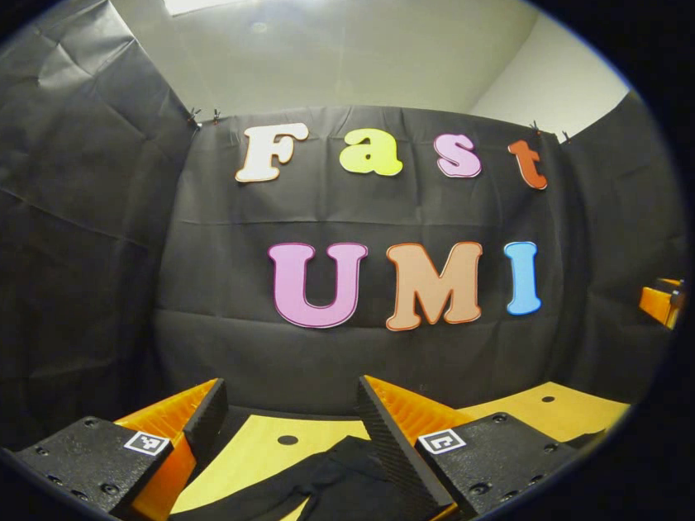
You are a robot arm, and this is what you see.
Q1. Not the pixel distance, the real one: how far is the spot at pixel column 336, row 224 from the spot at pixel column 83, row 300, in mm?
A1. 767 mm

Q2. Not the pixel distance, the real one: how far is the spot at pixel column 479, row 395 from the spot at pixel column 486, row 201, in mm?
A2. 745 mm

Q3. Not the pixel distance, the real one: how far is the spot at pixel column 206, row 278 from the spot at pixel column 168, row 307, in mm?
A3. 190 mm

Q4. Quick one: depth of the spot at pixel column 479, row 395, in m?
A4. 0.69 m

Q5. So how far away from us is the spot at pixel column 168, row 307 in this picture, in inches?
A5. 29 in

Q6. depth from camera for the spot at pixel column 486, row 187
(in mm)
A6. 837 mm

